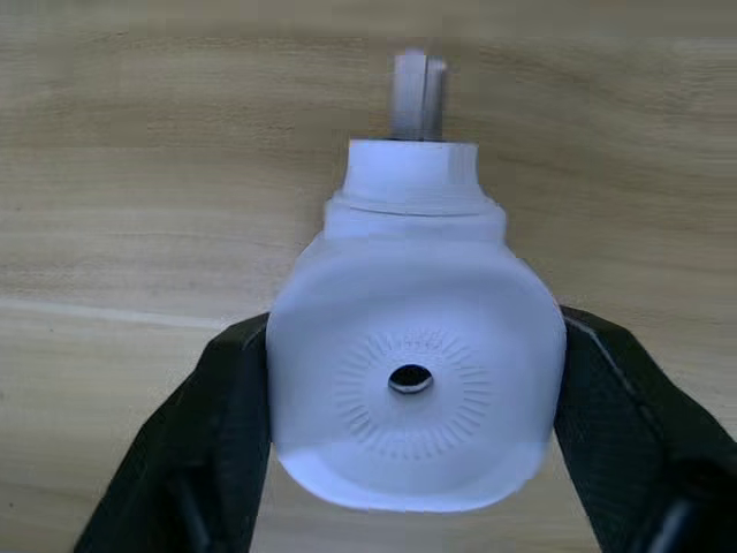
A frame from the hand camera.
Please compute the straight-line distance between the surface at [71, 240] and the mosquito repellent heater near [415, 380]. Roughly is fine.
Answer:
Approximately 12 cm.
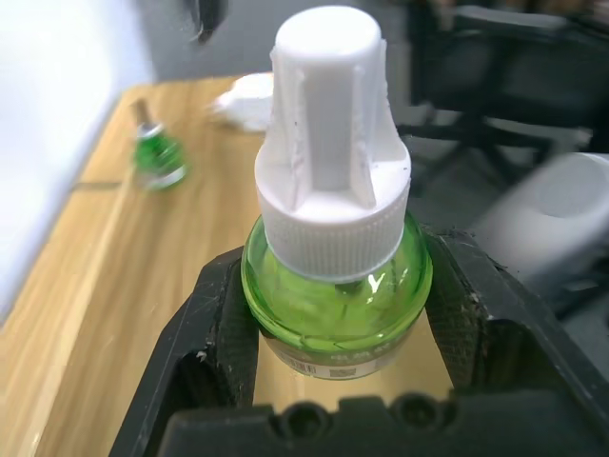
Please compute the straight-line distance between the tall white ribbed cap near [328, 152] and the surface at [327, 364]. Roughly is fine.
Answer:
Approximately 4 cm.
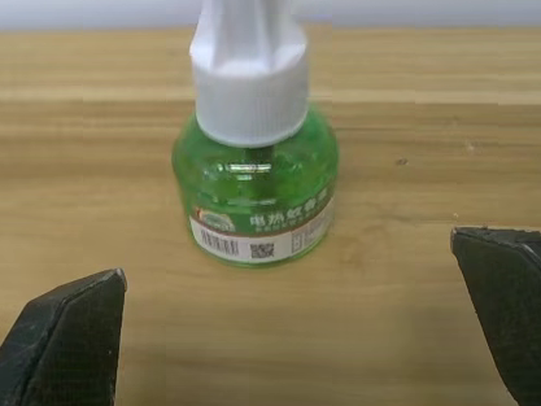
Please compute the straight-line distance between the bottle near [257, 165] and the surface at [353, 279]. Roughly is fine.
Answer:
Approximately 5 cm.
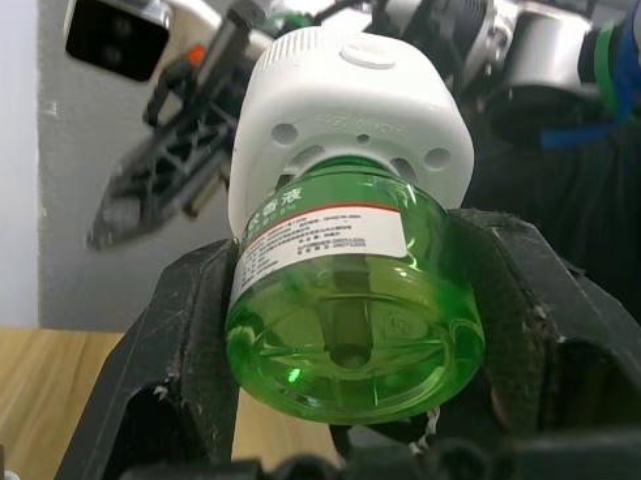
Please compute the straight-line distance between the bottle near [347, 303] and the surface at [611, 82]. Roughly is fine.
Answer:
Approximately 25 cm.
